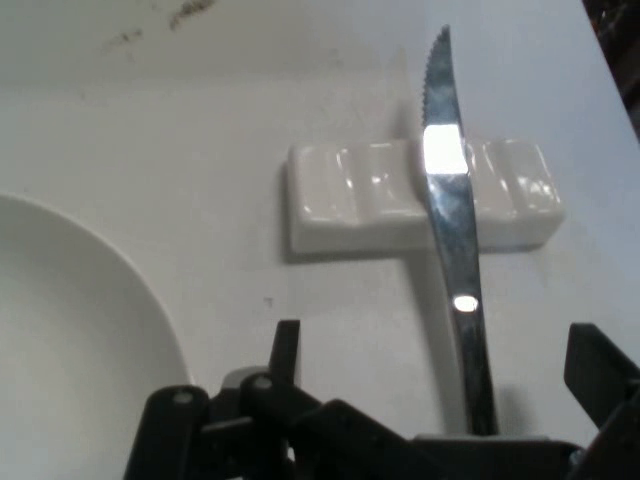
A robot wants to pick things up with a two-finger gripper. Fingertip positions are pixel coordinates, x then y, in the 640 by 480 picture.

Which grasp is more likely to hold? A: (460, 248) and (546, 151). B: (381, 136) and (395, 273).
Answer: B

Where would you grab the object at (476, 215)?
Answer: [[385, 125], [542, 270]]

